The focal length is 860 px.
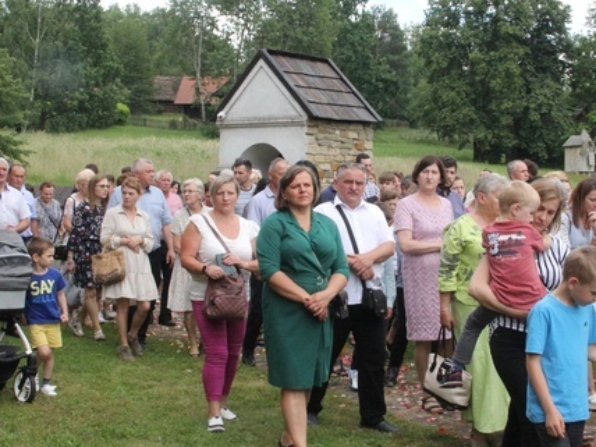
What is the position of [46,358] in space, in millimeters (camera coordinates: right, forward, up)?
(-2158, 7689, -1167)

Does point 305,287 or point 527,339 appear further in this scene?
point 305,287

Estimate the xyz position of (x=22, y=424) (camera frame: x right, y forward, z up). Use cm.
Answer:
(-202, 658, -148)

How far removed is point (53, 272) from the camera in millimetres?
7898

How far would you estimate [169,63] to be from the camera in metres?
80.3

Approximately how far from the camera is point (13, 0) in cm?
4750

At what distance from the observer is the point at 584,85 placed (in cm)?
6387

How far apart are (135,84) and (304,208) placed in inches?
3055

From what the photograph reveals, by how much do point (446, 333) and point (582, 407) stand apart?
266 cm

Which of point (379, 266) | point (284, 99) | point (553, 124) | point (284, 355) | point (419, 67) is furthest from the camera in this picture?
point (419, 67)

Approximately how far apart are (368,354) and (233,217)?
5.22ft

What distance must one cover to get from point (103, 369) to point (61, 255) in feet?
10.00

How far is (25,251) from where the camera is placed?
7549 millimetres

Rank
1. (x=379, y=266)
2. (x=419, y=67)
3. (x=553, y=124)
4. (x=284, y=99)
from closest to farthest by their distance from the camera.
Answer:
(x=379, y=266) → (x=284, y=99) → (x=553, y=124) → (x=419, y=67)

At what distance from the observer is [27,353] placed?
23.7 feet

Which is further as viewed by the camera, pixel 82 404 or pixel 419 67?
pixel 419 67

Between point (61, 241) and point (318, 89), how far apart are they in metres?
5.94

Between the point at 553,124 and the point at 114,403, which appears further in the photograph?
the point at 553,124

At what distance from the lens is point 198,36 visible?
238 feet

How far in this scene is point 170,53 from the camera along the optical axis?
75.4 metres

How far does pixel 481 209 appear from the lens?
21.4ft

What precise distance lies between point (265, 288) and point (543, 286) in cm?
184

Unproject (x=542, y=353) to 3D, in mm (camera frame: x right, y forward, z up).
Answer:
(1202, 4154, -638)
